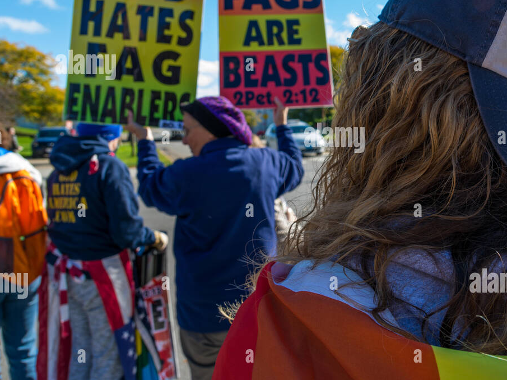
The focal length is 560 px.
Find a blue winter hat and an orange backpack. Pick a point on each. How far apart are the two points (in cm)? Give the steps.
Blue winter hat: at (99, 130), depth: about 234.4 cm
Orange backpack: at (15, 225), depth: about 230.9 cm
Offset across the image: about 51.1 cm
Depth offset = 234.4 - 230.9 = 3.5 cm
Straight-line distance = sqrt(offset across the image^2 + depth offset^2) = sqrt(51.1^2 + 3.5^2) = 51.2 cm
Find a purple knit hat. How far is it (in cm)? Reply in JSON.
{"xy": [222, 116], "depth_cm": 216.6}
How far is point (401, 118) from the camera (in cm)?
98.0
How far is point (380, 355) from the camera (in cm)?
84.3
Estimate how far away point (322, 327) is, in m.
0.852
